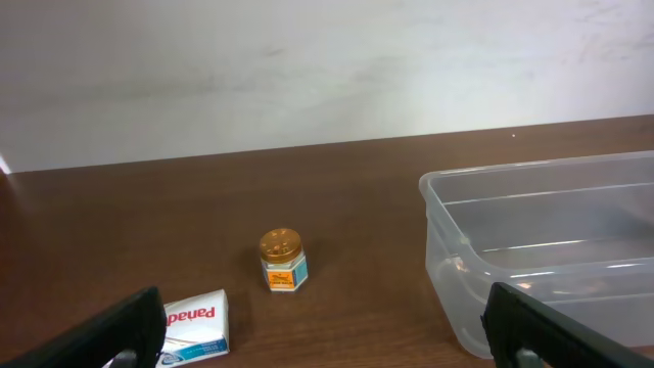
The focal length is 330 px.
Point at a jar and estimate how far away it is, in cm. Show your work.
Position in the image: (280, 244)
Edges: (278, 229), (288, 290)
Size in the image = sqrt((288 - 278)^2 + (290 - 229)^2) = 62 px
Actual size: about 5.8 cm
Distance = focal length * actual size / size in the image = 330 * 5.8 / 62 = 30.9 cm
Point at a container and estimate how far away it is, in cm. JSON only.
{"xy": [542, 225], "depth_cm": 32.5}
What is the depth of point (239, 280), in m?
0.336
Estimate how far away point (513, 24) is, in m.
0.551
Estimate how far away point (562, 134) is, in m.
0.588
